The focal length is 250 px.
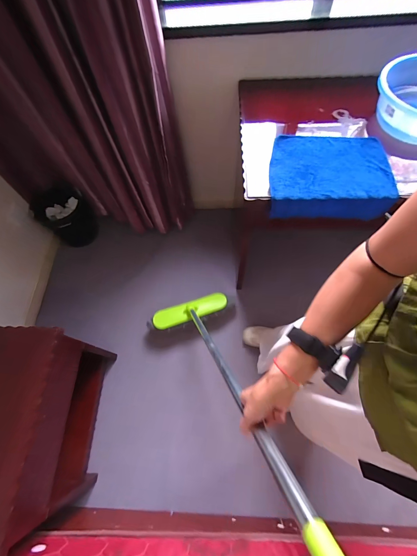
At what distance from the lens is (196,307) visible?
1.254 metres

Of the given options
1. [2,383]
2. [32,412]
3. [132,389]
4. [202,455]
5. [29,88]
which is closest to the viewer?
[32,412]

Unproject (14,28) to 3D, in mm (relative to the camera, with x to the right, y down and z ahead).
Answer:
(-595, -764, 772)

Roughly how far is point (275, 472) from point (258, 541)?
71.3cm

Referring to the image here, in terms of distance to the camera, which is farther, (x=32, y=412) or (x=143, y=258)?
(x=143, y=258)

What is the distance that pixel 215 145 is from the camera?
1.485m

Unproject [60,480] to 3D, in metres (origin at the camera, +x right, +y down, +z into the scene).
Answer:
(-0.589, 0.803, 0.999)

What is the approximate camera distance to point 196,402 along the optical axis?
1289mm

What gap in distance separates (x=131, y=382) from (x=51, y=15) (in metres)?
1.400

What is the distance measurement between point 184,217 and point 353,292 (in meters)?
1.281

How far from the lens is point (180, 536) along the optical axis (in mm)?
813

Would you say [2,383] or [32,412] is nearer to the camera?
[32,412]

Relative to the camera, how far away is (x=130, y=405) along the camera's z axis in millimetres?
1245

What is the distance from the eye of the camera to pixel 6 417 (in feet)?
2.501

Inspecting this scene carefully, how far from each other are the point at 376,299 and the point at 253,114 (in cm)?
96.5

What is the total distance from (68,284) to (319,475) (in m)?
1.662

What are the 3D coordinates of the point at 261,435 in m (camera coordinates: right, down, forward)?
(0.084, 0.250, 0.399)

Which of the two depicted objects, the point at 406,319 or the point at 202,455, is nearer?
the point at 406,319

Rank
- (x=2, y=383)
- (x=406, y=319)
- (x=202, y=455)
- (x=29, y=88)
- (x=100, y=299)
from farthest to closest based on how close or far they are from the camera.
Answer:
1. (x=100, y=299)
2. (x=202, y=455)
3. (x=29, y=88)
4. (x=2, y=383)
5. (x=406, y=319)

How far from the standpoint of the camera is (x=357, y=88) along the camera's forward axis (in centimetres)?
101.6

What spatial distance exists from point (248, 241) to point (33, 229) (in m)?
1.262

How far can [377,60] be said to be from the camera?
96.3 centimetres

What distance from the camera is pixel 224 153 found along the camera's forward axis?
1531 millimetres
